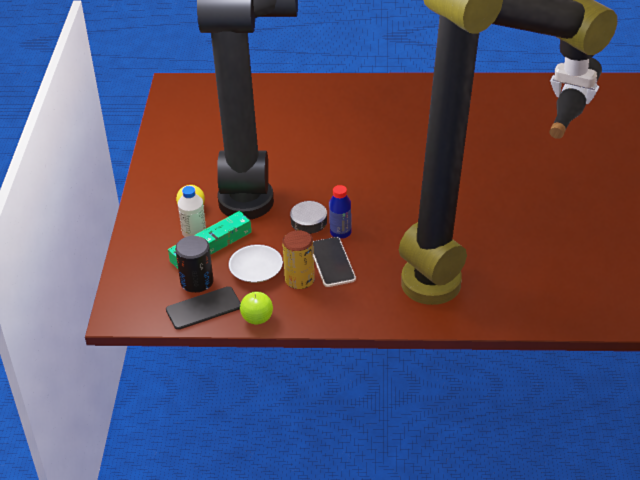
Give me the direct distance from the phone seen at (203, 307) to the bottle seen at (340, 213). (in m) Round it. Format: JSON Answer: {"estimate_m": 0.4}
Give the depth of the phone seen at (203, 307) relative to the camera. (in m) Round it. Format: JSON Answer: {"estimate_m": 2.5}
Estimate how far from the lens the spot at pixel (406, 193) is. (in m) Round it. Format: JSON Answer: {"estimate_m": 2.8}
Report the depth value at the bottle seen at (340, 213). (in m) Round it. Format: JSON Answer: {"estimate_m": 2.7}
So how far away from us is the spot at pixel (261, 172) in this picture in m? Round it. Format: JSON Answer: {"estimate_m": 2.7}
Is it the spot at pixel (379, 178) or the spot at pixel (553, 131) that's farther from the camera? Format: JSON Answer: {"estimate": "spot at pixel (379, 178)"}
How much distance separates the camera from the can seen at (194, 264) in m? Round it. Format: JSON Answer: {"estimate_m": 2.5}
